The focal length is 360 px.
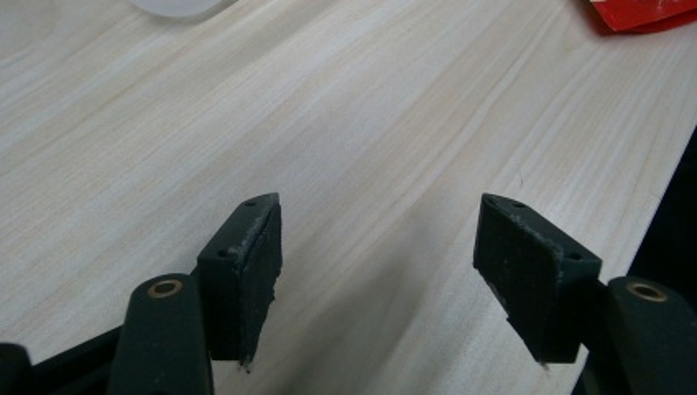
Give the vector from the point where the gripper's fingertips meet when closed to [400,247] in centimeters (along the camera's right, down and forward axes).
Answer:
(0.9, 1.1, 1.8)

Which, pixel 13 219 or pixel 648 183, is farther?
pixel 648 183

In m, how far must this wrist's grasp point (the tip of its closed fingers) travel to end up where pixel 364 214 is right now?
0.021

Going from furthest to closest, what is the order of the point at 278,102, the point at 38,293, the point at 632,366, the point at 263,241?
the point at 278,102
the point at 38,293
the point at 263,241
the point at 632,366

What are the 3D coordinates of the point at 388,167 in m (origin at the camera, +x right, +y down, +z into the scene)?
(0.016, -0.012, 0.142)

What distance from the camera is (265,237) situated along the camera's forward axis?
0.082 meters

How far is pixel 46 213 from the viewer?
0.119 meters

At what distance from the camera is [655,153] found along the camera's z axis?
162mm

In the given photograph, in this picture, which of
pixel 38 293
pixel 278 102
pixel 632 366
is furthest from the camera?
pixel 278 102

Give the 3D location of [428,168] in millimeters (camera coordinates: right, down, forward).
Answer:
(32, -12, 145)

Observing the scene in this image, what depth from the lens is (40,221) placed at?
0.389ft

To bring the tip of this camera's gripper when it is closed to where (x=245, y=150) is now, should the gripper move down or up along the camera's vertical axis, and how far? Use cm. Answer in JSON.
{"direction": "up", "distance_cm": 2.6}

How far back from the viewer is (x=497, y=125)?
156 millimetres

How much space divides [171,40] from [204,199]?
0.243 feet

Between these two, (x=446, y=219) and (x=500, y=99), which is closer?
(x=446, y=219)

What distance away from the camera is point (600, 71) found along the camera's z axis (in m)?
0.176

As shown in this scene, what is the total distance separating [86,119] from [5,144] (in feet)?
0.086

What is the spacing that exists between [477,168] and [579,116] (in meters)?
0.062

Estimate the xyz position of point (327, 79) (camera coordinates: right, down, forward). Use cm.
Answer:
(-0.9, -5.1, 15.3)

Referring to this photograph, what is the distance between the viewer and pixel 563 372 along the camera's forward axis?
0.110 meters

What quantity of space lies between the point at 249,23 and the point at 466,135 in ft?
0.352

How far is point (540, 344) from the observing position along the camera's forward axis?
7.2 centimetres

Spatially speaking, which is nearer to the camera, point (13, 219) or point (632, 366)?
point (632, 366)

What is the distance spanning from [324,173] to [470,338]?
79 mm

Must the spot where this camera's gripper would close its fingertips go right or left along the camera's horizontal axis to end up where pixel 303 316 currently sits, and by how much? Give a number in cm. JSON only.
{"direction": "left", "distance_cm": 2.5}

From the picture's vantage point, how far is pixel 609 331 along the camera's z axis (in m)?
0.058

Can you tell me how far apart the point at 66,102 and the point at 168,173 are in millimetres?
49
